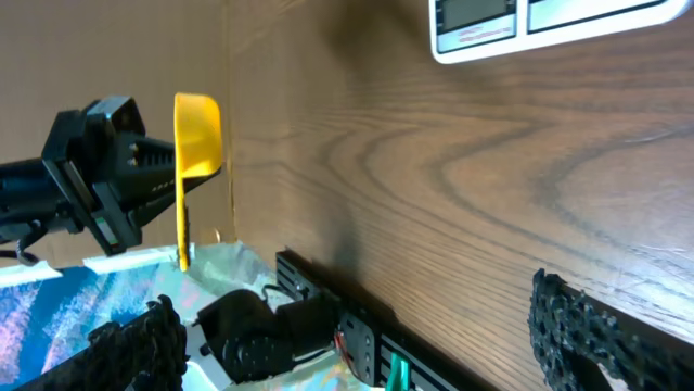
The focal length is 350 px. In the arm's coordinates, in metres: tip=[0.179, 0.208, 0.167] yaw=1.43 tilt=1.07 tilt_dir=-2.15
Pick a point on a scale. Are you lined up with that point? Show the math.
Scale: at (483, 28)
Spot straight below the gripper: (631, 251)
Offset right in the image ≈ -0.078 m
Offset up in the image ≈ 0.138 m
Image right, in the arm's axes = (cos(yaw), sin(yaw)) = (cos(1.43), sin(1.43)) = (0.140, 0.990)
Image up, in the arm's axes = (-sin(yaw), cos(yaw)) = (-0.990, 0.140)
Move = offset right × image right + offset up × image up = -0.078 × (0.140, 0.990) + 0.138 × (-0.990, 0.140) = (-0.148, -0.058) m
New position = tip + move = (0.179, 0.208) + (-0.148, -0.058) = (0.031, 0.150) m
Length of the move = √((-0.148)² + (-0.058)²) = 0.159 m
Lined up (within 0.02 m)? 0.159 ≥ 0.02, so no
